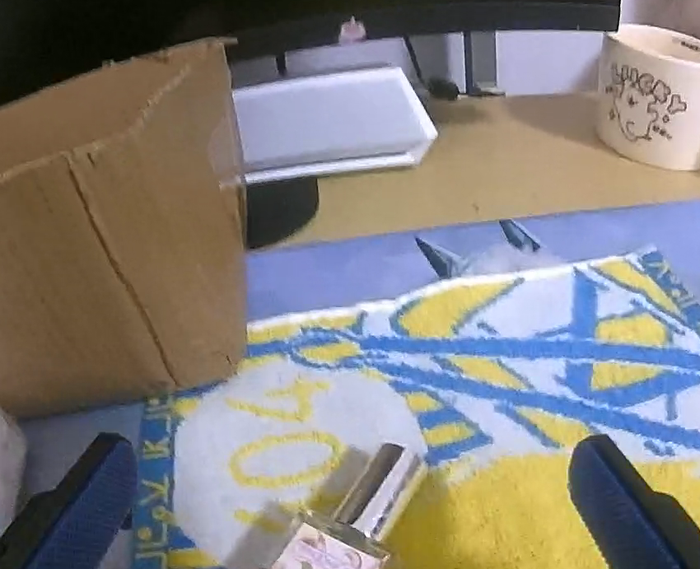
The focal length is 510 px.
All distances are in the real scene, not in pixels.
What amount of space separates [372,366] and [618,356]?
0.100 metres

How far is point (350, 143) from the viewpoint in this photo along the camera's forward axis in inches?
11.93

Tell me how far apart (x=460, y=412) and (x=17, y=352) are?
16.6 cm

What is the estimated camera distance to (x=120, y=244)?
13.9 cm

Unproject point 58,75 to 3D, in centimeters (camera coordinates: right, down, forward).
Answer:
(-17.1, -12.3, 24.4)

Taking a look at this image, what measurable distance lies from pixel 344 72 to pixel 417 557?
255 millimetres

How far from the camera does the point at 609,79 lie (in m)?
0.293

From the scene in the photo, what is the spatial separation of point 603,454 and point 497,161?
0.257m

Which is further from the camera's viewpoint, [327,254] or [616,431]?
[327,254]

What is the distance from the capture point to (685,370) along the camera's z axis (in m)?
0.171

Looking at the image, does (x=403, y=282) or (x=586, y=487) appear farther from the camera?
(x=403, y=282)

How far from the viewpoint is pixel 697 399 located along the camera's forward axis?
160mm

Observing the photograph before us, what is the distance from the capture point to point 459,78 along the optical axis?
0.440 meters

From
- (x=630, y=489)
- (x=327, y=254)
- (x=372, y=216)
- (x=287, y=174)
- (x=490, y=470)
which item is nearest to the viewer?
(x=630, y=489)

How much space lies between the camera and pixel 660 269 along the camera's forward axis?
0.705ft

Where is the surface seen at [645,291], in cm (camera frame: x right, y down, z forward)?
(13.6, 0.3, 20.7)

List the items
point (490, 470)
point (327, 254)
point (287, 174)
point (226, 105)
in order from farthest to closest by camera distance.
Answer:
point (287, 174)
point (327, 254)
point (226, 105)
point (490, 470)

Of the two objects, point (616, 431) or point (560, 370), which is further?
point (560, 370)

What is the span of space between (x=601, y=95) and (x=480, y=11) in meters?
0.126

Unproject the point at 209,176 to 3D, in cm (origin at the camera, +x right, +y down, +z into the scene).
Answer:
(-5.5, -4.2, 19.1)

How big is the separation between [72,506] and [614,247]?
0.827 feet

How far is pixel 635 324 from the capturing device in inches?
7.62

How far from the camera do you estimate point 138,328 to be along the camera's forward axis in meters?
0.161
